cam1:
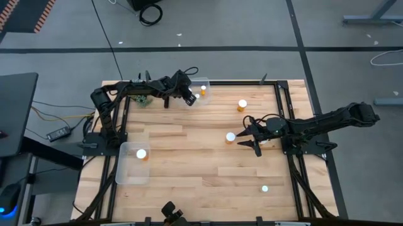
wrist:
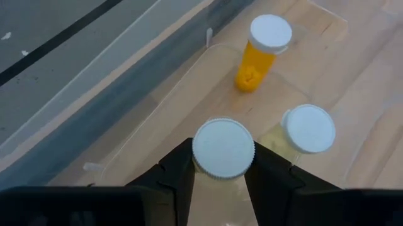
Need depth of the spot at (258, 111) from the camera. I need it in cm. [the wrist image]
The spot at (258, 111) sits 16.7 centimeters from the camera.
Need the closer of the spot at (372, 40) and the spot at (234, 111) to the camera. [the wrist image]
Of the spot at (372, 40) and the spot at (234, 111), the shallower in depth is the spot at (234, 111).
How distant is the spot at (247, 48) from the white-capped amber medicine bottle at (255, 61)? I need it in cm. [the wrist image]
The vector from the white-capped amber medicine bottle at (255, 61) to the spot at (247, 48) has a length of 1.1 centimeters.
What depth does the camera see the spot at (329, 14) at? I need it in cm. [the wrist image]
The spot at (329, 14) lies at roughly 20.2 centimeters from the camera.
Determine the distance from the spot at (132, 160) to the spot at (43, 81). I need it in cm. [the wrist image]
The spot at (132, 160) and the spot at (43, 81) sit about 114.5 centimeters from each other.
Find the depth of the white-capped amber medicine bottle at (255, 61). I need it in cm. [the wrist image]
The camera sees the white-capped amber medicine bottle at (255, 61) at a depth of 13.8 centimeters.
